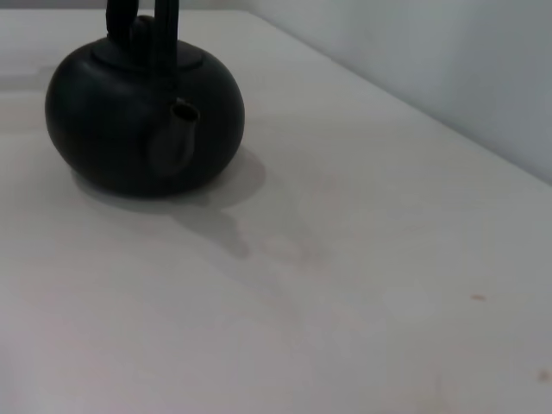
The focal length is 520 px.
**Question:** Seen from the camera, which is farther off, the point at (16, 68) or the point at (178, 369)? Use a full sentence.
**Answer:** Between the point at (178, 369) and the point at (16, 68), the one that lies farther from the camera is the point at (16, 68).

**Question:** Could you estimate how far the teapot near (142, 121) is from the camera? Use a full sentence.
**Answer:** From the viewpoint of this photo, the teapot near (142, 121) is 12.0 inches away.

**Question:** Which of these is closer to the viewer: the point at (362, 290) or the point at (228, 31)? Use a full sentence.
**Answer:** Between the point at (228, 31) and the point at (362, 290), the nearer to the camera turns out to be the point at (362, 290).

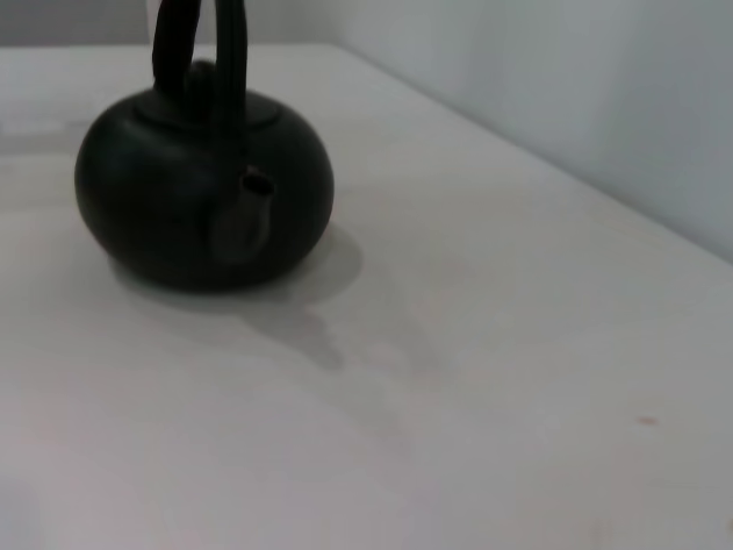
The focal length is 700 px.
**Question:** Seen from the camera, which is farther off, the teapot near (205, 184) or the pale wall near (552, 79)? Use a full sentence.
**Answer:** Between the pale wall near (552, 79) and the teapot near (205, 184), the one that lies farther from the camera is the pale wall.

**Question:** Could you estimate how far the point at (342, 423) is from the camera? Use a full sentence.
**Answer:** From the viewpoint of this photo, the point at (342, 423) is 11.3 inches away.

**Question:** Which of these is closer to the viewer: the point at (639, 29) or the point at (241, 378)? Use a full sentence.
**Answer:** Between the point at (241, 378) and the point at (639, 29), the nearer to the camera turns out to be the point at (241, 378).

